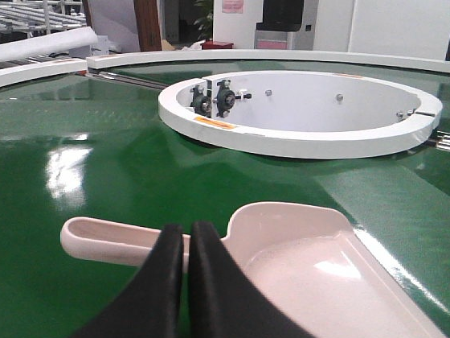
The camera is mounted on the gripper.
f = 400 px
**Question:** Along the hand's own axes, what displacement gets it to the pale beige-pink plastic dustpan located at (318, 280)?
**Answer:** right 12.4 cm, then down 17.3 cm, then forward 19.4 cm

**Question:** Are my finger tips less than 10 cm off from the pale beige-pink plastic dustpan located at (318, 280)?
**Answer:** nope

